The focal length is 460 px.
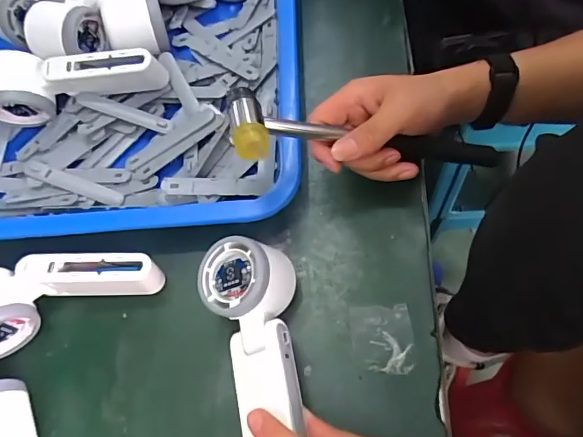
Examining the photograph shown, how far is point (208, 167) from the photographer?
42.9 centimetres

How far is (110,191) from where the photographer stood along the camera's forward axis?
43.5 cm

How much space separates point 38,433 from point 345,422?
0.231 metres

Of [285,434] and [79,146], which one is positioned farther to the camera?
[79,146]

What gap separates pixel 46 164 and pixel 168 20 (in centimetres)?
20.5

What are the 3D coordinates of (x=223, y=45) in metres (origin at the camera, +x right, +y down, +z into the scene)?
(-0.070, -0.182, 0.487)

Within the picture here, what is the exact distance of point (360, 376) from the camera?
34.7cm

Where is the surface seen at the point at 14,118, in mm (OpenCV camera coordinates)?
(-266, -97, 469)

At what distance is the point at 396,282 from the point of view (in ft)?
1.221

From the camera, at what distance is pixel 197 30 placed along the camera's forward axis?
50.3 cm

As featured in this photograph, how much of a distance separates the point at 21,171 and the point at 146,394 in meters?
0.245

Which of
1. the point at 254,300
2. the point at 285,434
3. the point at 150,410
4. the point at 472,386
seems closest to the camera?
the point at 285,434

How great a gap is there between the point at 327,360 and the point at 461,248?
821mm

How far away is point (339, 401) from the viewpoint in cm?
34.2

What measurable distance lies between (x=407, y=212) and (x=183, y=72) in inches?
10.69

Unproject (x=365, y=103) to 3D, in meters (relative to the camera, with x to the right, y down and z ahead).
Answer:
(0.058, -0.091, 0.355)

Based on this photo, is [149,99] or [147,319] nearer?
[147,319]

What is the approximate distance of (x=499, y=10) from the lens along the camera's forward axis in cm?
53.2

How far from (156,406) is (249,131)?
0.732ft

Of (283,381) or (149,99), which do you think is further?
(149,99)

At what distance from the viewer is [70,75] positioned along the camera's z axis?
431mm

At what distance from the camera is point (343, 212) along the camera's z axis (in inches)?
15.87

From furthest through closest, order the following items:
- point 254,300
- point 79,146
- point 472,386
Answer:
point 472,386 → point 79,146 → point 254,300
